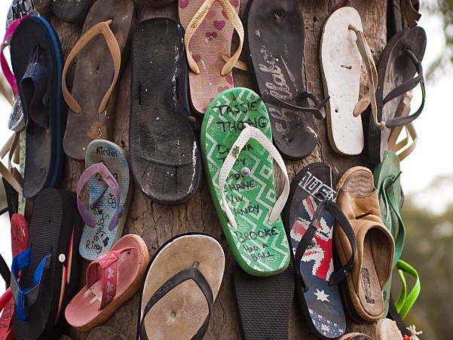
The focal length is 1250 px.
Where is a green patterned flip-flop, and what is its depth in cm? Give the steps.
Position in the image: (246, 179)
Endpoints: (229, 89), (264, 274)
Size in pixels = sqrt((264 - 229)^2 + (274 - 89)^2) = 188 px
Physical size: about 26.1 cm
Distance from the camera = focal length * physical size / size in pixels = 1250 * 26.1 / 188 = 173.5 cm
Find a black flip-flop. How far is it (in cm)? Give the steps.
Position in the image: (162, 114)
Endpoints: (154, 18), (168, 203)
Size in pixels = sqrt((168 - 154)^2 + (203 - 18)^2) = 186 px
Physical size: about 26.0 cm
Distance from the camera = focal length * physical size / size in pixels = 1250 * 26.0 / 186 = 174.7 cm
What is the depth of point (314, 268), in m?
1.748
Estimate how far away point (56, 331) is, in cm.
175.3
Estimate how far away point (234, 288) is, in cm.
169.2
